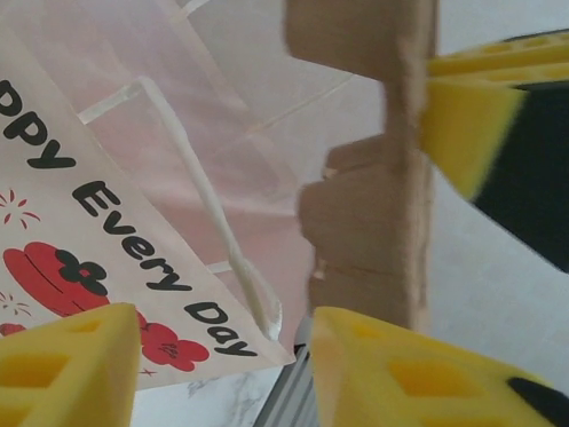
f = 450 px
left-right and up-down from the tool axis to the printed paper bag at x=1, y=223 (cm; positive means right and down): (-10.1, 3.9)
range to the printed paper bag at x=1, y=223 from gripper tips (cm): 14.4
